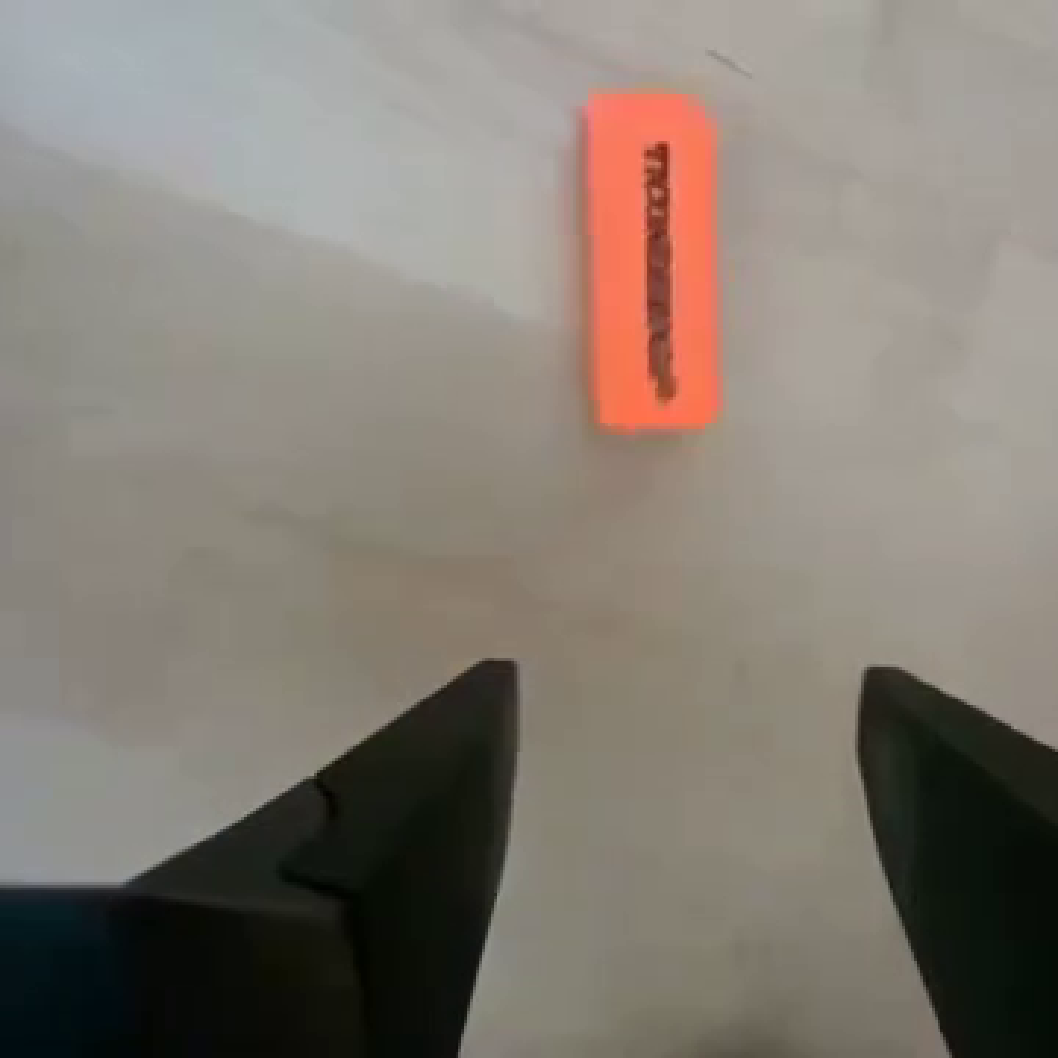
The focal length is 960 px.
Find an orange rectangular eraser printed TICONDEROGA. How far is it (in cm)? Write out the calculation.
Pixel: (650, 177)
Edges: (649, 94), (654, 429)
Apparent span = sqrt((654 - 649)^2 + (429 - 94)^2) = 335 px
Physical span ≈ 5.7 cm
Distance from the camera = focal length * physical span / apparent span = 960 * 5.7 / 335 = 16.3 cm
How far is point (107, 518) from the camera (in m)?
0.17
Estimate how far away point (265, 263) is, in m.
0.17
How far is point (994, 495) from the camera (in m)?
0.19
